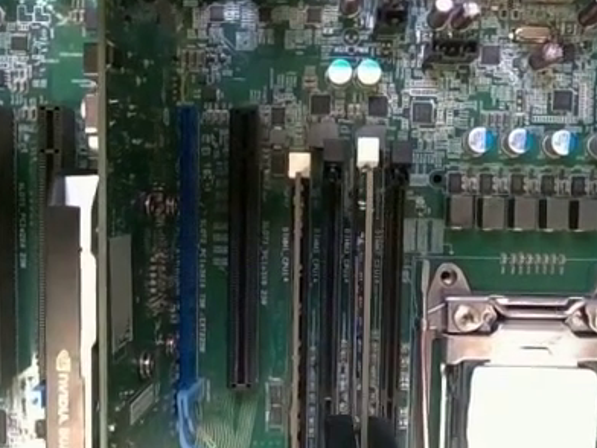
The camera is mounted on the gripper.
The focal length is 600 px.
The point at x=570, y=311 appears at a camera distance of 193 mm.
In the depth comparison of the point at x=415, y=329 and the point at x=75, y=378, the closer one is the point at x=75, y=378.
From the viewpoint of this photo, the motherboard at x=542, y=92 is 196 mm away.
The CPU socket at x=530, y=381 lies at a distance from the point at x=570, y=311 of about 26 mm.
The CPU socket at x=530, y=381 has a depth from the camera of 191 mm.
